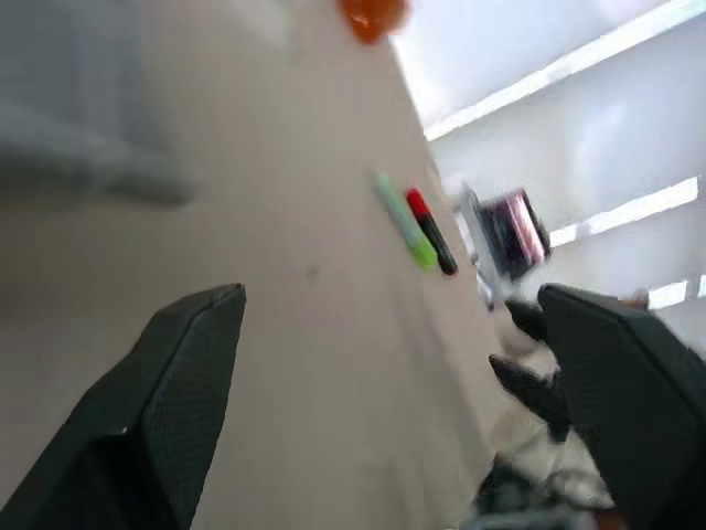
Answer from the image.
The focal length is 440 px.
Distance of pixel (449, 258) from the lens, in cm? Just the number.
53.8

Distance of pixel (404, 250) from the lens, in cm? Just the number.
41.2

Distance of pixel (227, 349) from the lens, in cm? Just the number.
9.0

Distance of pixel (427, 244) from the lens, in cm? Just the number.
46.5

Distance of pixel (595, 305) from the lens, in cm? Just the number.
8.1

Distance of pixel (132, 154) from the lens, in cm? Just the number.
14.6

